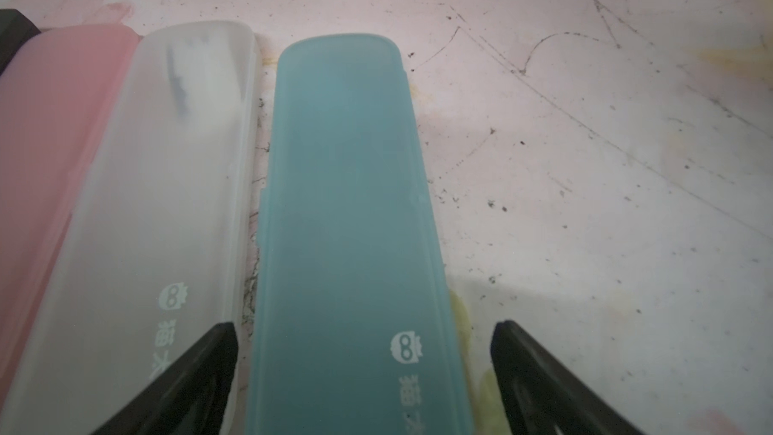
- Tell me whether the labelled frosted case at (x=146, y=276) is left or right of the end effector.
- It's left for the labelled frosted case at (x=146, y=276).
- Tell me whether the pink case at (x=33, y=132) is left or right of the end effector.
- It's left for the pink case at (x=33, y=132).
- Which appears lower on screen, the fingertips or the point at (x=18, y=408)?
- The point at (x=18, y=408) is lower in the photo.
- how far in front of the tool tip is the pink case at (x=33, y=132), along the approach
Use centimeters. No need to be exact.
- 8cm along the approach axis.
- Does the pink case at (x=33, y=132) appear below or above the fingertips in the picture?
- In the picture, the pink case at (x=33, y=132) is above the fingertips.
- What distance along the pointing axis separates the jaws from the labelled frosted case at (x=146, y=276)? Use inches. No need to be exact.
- Something like 1in.
